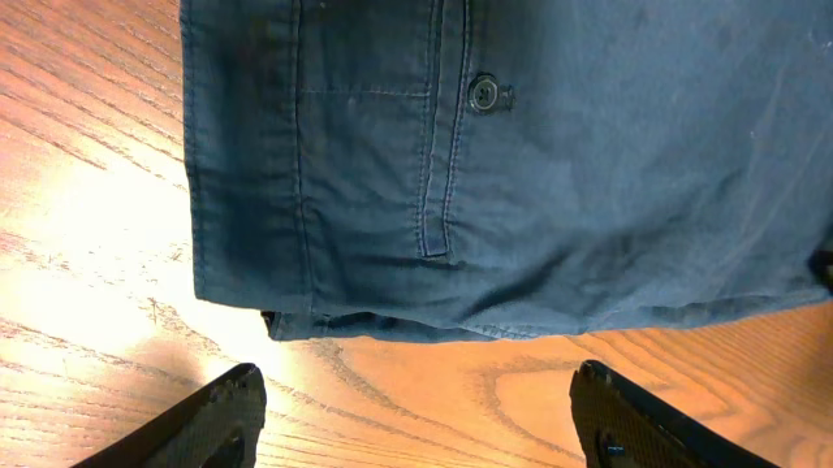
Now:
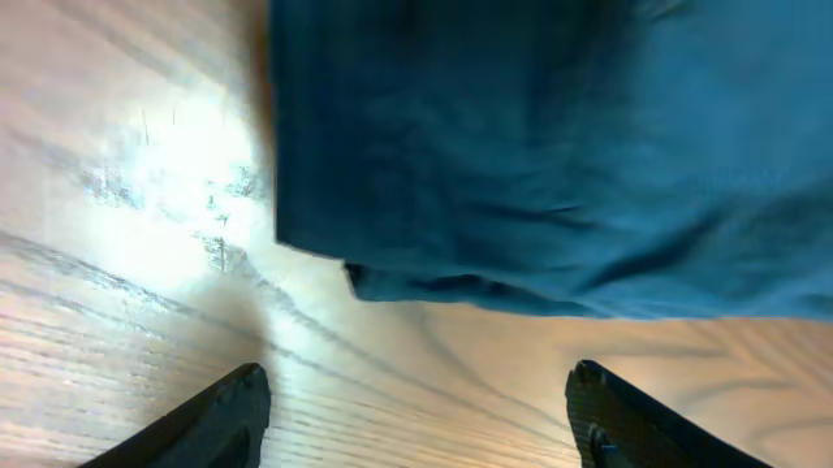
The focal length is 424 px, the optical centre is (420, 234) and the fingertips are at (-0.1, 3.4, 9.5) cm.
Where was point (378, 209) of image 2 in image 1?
[277, 266]
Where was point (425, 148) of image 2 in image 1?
[316, 215]
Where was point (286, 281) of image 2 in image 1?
[212, 330]
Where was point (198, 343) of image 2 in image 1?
[134, 391]
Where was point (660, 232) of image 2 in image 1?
[520, 267]
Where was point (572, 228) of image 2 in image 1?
[445, 269]
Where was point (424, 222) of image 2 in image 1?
[318, 274]
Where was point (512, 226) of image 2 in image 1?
[392, 272]
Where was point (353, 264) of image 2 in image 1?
[267, 312]
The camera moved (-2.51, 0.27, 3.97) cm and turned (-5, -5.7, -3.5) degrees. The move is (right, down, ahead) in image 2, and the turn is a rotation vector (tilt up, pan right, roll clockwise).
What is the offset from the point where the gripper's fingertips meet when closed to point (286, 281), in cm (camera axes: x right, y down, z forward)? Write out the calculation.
In image 1: (212, 330)
Lens distortion: small
Corrected for the turn = (212, 330) rotated by (5, 5.7, 3.5) degrees = (261, 278)
Disparity in x = 261 - 286 = -25 px
Pixels from centre = 261 - 420 = -159 px
Depth = (focal length * move right - pixels from centre * move ahead) / disparity = (424 * (-2.51) - (-159) * 3.97) / (-25) = (-1064.24 - (-631.23)) / (-25) = -433.01 / (-25) = 17.3 cm
Right of the camera = (x - centre x) * depth / focal length = (286 - 420) * 17.3 / 424 = -5.5 cm
Down from the camera = (y - centre y) * depth / focal length = (281 - 234) * 17.3 / 424 = 1.9 cm
Offset = (right, down, depth) - fingertips = (-5.5, 1.9, 17.3) - (-0.1, 3.4, 9.5) = (-5.4, -1.5, 7.8) cm
Would the fingertips close on that exact spot? no
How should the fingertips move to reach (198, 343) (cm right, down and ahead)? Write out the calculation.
In image 1: (134, 391)
Lens distortion: small
Corrected for the turn = (134, 391) rotated by (5, 5.7, 3.5) degrees = (191, 327)
Disparity in y = 327 - 343 = -16 px
Pixels from centre = 327 - 234 = 93 px
Depth = (focal length * move down - pixels from centre * move ahead) / disparity = (424 * 0.27 - 93 * 3.97) / (-16) = (114.48 - 369.21) / (-16) = -254.73 / (-16) = 15.9 cm
Right of the camera = (x - centre x) * depth / focal length = (198 - 420) * 15.9 / 424 = -8.3 cm
Down from the camera = (y - centre y) * depth / focal length = (343 - 234) * 15.9 / 424 = 4.1 cm
Offset = (right, down, depth) - fingertips = (-8.3, 4.1, 15.9) - (-0.1, 3.4, 9.5) = (-8.2, 0.7, 6.4) cm
Would the fingertips close on that exact spot? no
